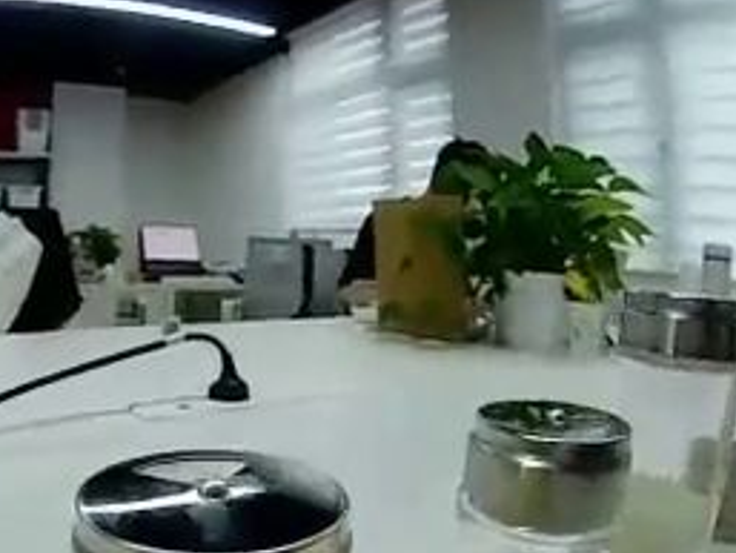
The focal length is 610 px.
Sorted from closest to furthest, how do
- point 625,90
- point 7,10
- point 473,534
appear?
point 473,534 < point 625,90 < point 7,10

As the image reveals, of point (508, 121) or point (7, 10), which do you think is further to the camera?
point (7, 10)

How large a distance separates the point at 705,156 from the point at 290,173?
9.621 feet

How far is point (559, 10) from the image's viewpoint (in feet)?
8.726

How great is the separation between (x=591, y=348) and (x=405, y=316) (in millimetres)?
329

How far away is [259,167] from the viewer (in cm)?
465.9

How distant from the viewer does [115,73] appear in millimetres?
4819

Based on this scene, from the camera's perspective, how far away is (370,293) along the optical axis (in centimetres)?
137.4

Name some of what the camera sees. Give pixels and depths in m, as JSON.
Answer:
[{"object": "potted plant", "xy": [542, 236], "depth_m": 0.961}]

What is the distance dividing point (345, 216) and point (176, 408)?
136.76 inches

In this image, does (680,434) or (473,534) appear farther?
(680,434)

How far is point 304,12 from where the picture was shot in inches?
161.51

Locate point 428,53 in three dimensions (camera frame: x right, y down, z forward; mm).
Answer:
(398, -1289, 3345)

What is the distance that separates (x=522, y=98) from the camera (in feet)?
9.334

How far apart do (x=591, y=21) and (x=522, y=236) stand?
212.1 centimetres

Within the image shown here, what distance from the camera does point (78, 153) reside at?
4615 millimetres

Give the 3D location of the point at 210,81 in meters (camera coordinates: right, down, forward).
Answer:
(-1.351, -1.815, 5.216)

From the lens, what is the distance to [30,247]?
1.113 meters
